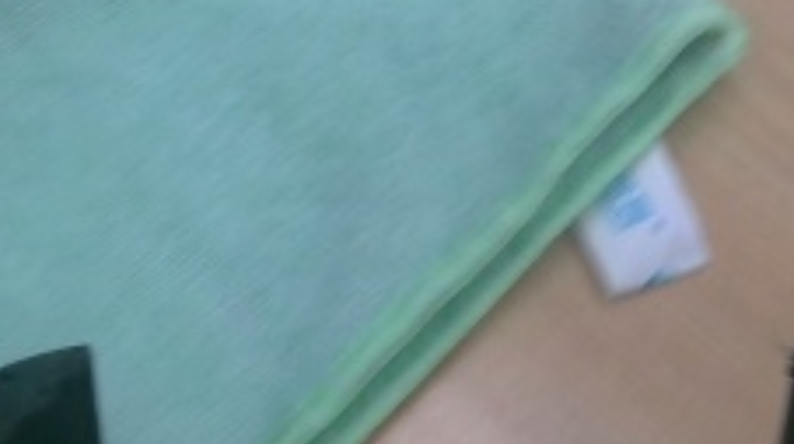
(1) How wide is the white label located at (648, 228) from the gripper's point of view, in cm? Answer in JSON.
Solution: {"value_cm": 2.2}
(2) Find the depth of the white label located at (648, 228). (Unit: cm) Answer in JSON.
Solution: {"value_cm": 13.9}
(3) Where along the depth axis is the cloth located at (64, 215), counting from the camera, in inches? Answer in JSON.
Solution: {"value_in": 5.6}
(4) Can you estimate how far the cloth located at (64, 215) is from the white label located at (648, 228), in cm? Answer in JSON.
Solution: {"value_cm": 10.8}
